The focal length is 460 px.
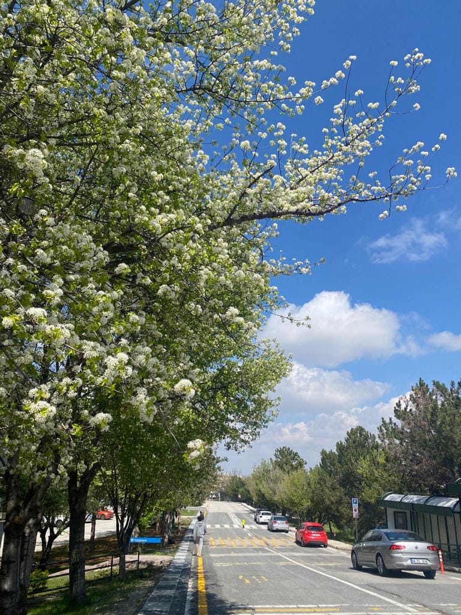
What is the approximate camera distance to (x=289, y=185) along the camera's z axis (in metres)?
8.27

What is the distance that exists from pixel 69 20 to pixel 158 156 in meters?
2.40

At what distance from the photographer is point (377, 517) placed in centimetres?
4128

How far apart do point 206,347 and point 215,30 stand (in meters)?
5.57

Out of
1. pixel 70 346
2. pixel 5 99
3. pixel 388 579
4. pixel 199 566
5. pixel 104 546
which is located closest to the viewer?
pixel 70 346

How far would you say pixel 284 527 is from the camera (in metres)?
46.9

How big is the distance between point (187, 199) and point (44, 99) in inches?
109

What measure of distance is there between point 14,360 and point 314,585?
11.9 m

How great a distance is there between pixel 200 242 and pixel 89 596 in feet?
42.0

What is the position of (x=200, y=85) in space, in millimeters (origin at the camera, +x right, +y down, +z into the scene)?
(-524, -3831, 8000)

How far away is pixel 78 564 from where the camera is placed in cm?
1317

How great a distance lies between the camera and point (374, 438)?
53.1 metres

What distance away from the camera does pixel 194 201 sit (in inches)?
305

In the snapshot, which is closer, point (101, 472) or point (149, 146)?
point (149, 146)

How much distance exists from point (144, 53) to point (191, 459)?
5284mm

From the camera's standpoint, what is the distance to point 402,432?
34.7 m

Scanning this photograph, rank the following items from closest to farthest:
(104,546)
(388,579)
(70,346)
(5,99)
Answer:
(70,346) < (5,99) < (388,579) < (104,546)

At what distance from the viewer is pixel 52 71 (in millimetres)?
5766

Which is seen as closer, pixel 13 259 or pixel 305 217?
pixel 13 259

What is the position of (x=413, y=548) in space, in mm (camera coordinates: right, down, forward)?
(6119, 8022, 15453)

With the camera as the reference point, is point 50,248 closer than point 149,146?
Yes

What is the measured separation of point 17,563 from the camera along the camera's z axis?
8.35 metres

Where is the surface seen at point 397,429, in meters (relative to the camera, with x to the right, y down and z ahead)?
(12.75, 9.27, 35.31)
